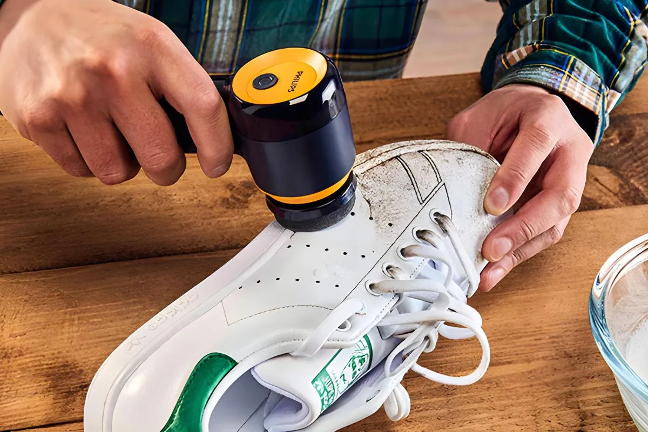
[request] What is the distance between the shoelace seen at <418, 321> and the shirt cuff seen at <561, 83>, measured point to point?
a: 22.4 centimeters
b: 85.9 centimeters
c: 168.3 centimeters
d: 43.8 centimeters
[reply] a
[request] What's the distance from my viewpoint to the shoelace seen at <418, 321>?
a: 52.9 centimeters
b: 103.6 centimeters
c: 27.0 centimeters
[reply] a
